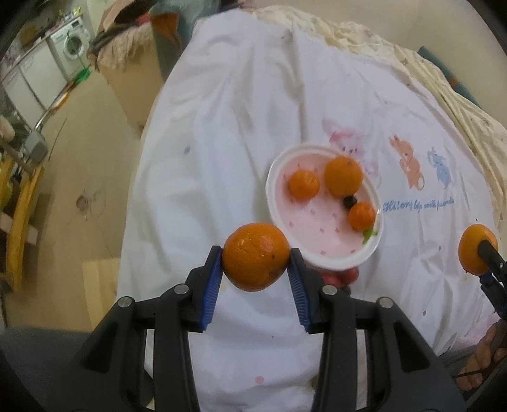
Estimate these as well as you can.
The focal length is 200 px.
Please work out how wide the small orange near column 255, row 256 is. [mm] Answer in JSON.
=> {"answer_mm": 42}
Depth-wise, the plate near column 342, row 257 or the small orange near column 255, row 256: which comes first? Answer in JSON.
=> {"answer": "small orange"}
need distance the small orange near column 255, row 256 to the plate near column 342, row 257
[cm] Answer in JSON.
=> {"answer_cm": 18.6}
